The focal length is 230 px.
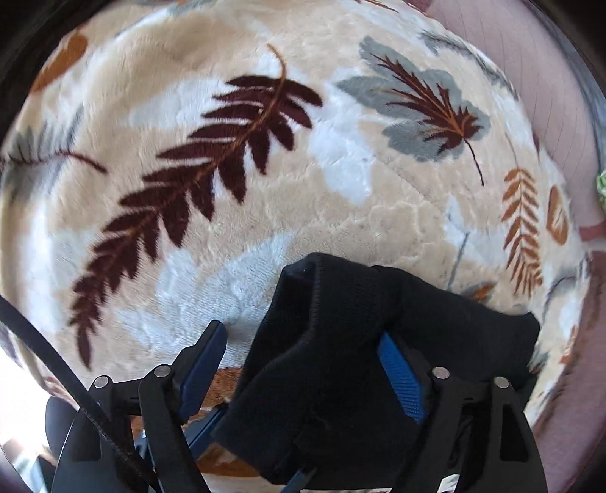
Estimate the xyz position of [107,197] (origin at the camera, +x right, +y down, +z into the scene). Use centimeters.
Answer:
(-10.9, -3.6, 9.6)

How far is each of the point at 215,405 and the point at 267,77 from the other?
20.8 centimetres

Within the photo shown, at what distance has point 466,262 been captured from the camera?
14.7 centimetres

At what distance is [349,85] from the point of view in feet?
0.402

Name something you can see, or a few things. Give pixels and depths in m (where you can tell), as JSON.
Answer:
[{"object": "leaf-print blanket", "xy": [303, 197], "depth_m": 0.122}, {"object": "black pants", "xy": [333, 364]}]

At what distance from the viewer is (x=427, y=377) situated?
2.71 inches

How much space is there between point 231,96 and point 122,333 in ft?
0.510

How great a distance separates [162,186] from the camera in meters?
0.106

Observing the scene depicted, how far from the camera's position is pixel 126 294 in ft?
0.343

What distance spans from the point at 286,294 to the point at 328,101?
0.391ft

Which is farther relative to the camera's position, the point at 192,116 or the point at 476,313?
the point at 476,313

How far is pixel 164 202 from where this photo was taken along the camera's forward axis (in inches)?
4.22

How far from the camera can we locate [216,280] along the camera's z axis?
11.6cm

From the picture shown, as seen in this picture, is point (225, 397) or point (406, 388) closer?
point (406, 388)

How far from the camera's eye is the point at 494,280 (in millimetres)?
157

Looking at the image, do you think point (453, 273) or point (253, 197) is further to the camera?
point (453, 273)

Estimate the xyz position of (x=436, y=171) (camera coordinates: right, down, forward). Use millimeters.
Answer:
(98, -64, 137)

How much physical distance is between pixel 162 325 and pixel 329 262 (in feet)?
0.317
